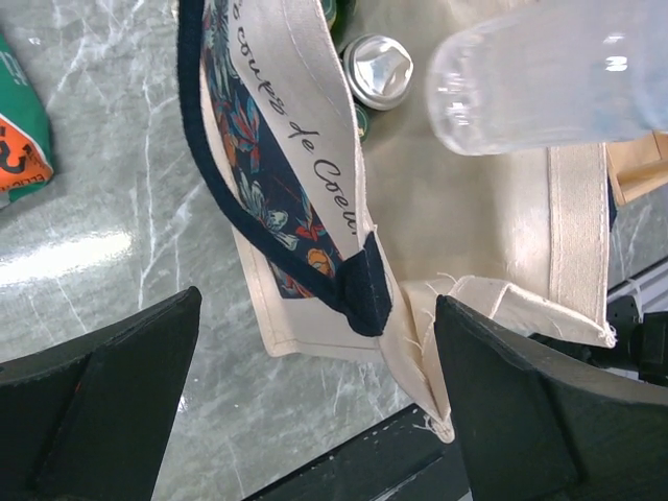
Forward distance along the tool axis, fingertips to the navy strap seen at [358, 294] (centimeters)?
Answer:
~1.2 centimeters
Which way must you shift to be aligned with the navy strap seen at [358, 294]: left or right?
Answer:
right
